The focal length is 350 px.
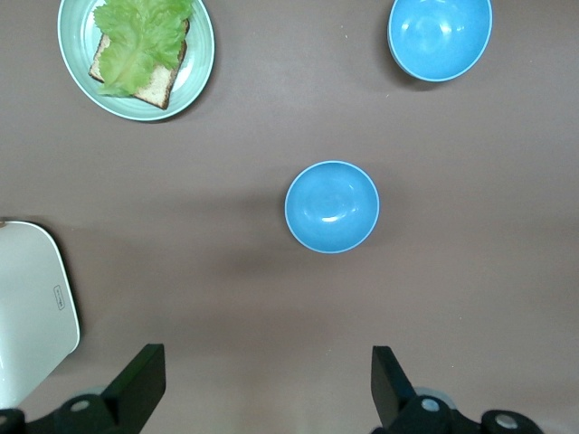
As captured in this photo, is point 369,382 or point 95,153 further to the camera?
point 369,382

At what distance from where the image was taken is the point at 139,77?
18.23 inches

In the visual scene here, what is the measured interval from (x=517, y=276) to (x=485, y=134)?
9.95 inches

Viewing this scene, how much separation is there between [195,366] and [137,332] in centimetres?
11.7

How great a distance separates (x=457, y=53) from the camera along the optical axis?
1.569 feet

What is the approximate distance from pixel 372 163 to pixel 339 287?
21.0 centimetres

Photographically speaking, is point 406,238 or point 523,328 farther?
point 523,328

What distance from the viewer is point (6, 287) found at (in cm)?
42.1

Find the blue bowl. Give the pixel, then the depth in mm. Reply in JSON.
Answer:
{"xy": [331, 207], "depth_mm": 537}

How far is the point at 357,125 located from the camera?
515 millimetres

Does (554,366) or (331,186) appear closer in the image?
(331,186)

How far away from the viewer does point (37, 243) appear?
502 millimetres

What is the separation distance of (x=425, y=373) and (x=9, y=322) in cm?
64.0

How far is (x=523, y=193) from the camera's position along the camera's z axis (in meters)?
0.553

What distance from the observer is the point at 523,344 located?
628mm

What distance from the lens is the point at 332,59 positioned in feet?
1.608

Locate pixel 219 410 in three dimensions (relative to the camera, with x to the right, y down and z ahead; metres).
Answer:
(-0.134, 0.348, 0.638)

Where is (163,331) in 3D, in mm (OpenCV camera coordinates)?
(-218, 187, 589)
